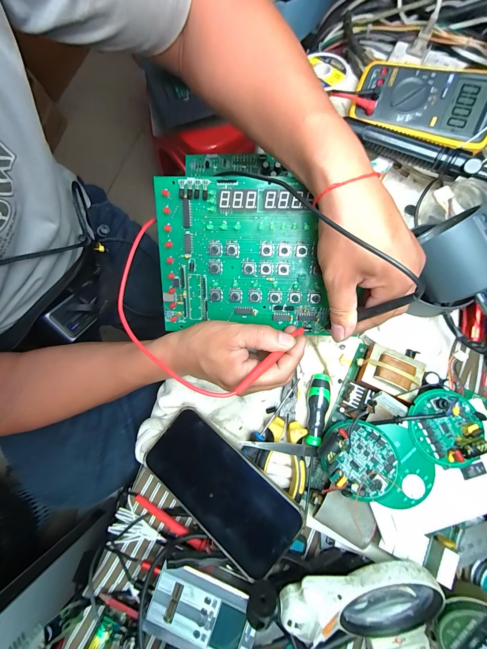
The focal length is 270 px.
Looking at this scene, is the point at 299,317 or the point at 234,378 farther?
the point at 299,317

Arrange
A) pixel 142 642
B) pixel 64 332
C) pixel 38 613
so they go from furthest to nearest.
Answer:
pixel 38 613 → pixel 64 332 → pixel 142 642

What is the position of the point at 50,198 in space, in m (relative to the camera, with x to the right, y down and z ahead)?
(-0.181, -0.118, 0.250)

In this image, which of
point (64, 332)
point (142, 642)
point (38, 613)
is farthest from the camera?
point (38, 613)

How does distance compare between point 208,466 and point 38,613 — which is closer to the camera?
point 208,466

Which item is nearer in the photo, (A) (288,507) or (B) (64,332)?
(A) (288,507)

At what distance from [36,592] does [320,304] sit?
2.495 feet

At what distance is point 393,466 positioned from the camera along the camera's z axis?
0.248m

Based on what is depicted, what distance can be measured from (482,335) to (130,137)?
166.5cm

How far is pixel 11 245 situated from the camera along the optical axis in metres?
0.248

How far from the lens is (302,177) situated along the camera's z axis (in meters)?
0.225

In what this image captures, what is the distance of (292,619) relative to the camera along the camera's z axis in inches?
8.76

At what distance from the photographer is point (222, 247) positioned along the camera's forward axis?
11.09 inches

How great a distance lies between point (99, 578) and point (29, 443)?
0.176 metres

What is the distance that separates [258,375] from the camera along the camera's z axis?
0.793ft

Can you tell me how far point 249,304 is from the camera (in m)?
0.297

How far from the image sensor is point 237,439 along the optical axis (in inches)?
11.62

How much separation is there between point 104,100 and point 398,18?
1.389 metres

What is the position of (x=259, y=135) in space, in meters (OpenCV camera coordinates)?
(0.014, -0.166, 0.235)

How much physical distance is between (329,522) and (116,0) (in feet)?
1.460

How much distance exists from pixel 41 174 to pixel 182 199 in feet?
0.392

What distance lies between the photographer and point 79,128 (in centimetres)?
132.6

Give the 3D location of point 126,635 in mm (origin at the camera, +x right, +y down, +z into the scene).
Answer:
(-118, 315, 270)
